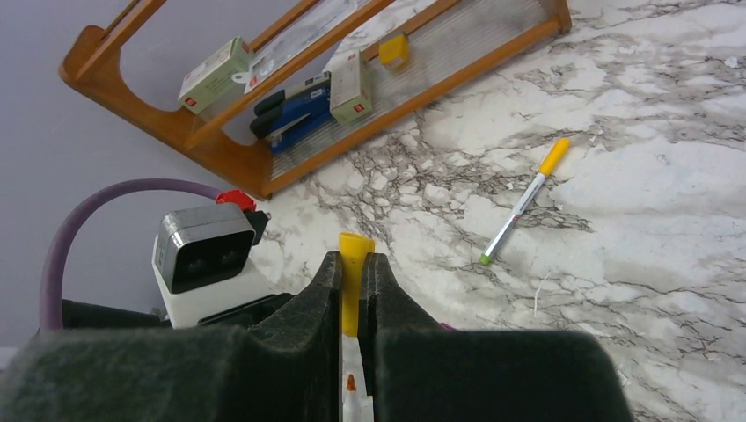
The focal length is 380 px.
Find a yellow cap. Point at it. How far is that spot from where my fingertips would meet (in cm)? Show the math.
Where the fingertips would meet: at (358, 260), depth ≈ 14.9 cm
Yellow cap: at (563, 144), depth ≈ 36.6 cm
Ahead = object depth - fingertip depth = 36.6 - 14.9 = 21.7 cm
Right of the fingertips ≈ 18.8 cm
Down from the fingertips ≈ -8.5 cm
Straight-line distance = sqrt(ahead^2 + right^2 + down^2) = sqrt(21.7^2 + 18.8^2 + (-8.5)^2) = 29.9 cm
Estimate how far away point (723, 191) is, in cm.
28.3
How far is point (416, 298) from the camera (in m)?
0.391
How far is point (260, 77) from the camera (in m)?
0.464
